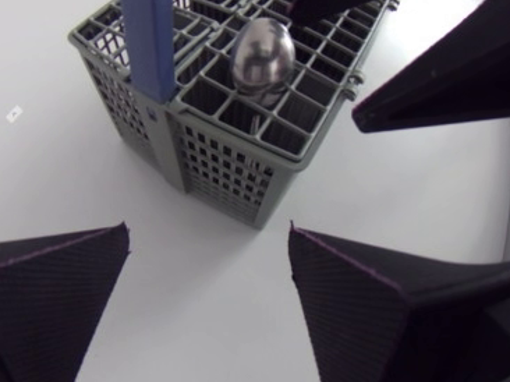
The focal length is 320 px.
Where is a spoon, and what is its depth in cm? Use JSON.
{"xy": [264, 53], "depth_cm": 12.0}
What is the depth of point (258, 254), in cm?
22.1
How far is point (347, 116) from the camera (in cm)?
28.2
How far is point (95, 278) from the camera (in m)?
0.08
